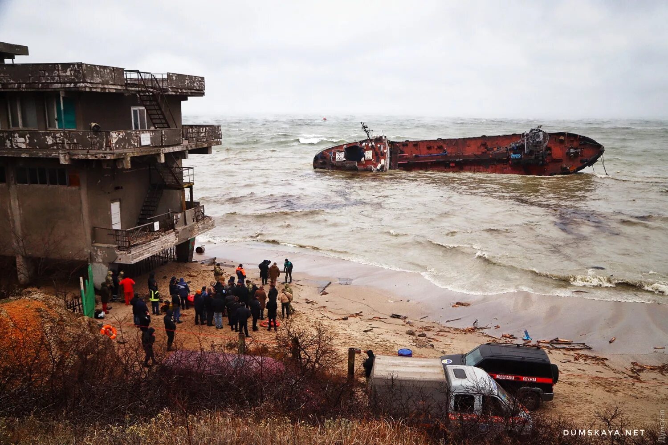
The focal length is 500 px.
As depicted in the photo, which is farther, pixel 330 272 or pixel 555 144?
pixel 555 144

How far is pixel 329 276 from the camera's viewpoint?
75.3 ft

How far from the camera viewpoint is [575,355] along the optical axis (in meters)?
15.7

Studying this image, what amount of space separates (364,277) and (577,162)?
3505cm

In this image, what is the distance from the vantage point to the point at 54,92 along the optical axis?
15.6 metres

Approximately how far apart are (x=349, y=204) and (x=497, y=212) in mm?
11300

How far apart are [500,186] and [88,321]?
133ft

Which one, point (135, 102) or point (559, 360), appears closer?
point (559, 360)

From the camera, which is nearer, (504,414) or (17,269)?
(504,414)

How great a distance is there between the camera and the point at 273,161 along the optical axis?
71.0 m

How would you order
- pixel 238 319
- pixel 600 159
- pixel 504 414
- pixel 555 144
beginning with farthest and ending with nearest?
pixel 600 159
pixel 555 144
pixel 238 319
pixel 504 414

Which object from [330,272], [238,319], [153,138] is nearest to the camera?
[238,319]

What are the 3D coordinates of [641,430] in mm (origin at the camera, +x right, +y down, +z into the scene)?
(6022, 4086, 9766)

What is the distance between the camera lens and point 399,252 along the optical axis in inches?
1046

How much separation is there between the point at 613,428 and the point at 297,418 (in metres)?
6.40

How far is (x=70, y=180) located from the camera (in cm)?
1633

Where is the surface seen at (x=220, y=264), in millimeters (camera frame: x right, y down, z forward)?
(-5487, 2029, 24047)

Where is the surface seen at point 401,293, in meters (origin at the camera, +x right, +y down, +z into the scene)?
(2.87, 2.98, 21.08)

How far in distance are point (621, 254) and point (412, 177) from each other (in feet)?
90.3

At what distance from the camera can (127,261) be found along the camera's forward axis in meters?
16.5

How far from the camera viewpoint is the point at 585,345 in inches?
650

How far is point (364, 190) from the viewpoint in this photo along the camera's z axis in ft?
151

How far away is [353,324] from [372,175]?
1454 inches
